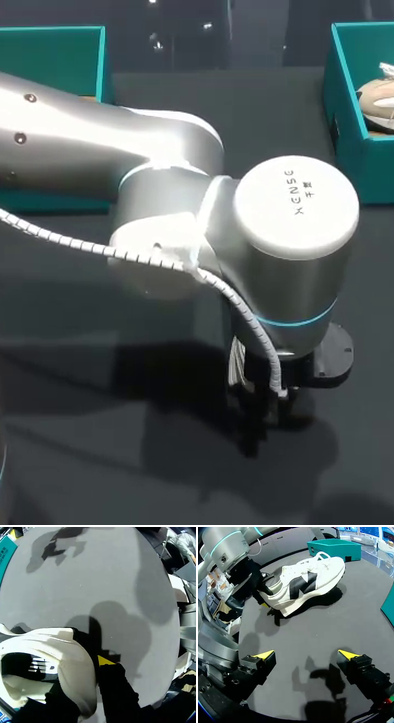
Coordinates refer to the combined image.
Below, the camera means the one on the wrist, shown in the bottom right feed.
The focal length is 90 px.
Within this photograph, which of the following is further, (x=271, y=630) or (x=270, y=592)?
(x=271, y=630)

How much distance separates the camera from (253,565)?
0.542 feet

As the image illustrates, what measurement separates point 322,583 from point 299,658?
0.727ft

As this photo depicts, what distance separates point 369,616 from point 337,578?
0.17 m

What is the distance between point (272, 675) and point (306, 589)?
282mm

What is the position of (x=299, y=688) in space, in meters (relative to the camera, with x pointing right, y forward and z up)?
(0.004, 0.191, -0.173)

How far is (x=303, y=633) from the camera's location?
0.27 m

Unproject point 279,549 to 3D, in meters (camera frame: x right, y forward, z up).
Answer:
(-0.557, 1.703, 2.100)

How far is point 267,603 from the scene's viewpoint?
0.27 metres

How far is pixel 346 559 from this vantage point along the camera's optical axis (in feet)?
1.23

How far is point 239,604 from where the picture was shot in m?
1.08

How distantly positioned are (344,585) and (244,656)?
0.53 meters

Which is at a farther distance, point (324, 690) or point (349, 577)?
point (349, 577)

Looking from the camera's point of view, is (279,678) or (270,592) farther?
(270,592)

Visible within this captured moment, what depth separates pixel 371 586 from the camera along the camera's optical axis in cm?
25.3

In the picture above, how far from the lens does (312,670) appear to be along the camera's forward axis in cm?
20.5

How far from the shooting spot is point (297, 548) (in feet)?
5.90

